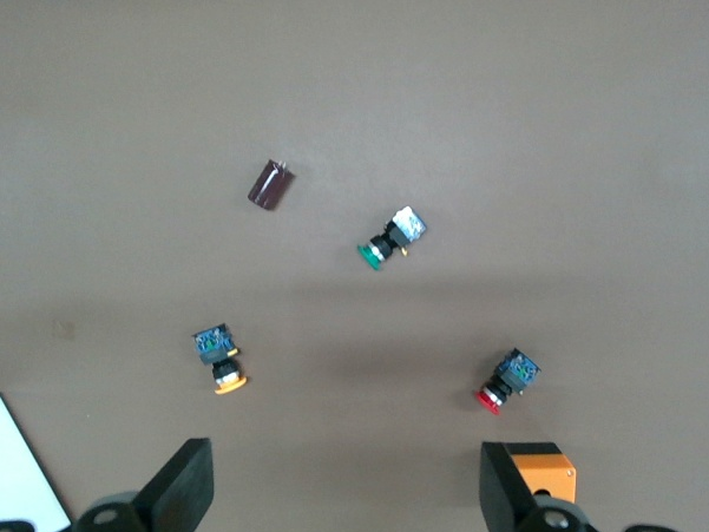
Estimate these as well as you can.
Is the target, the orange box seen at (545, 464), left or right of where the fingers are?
right
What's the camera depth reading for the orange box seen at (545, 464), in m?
0.531 m
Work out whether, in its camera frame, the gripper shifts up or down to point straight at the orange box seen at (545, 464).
down
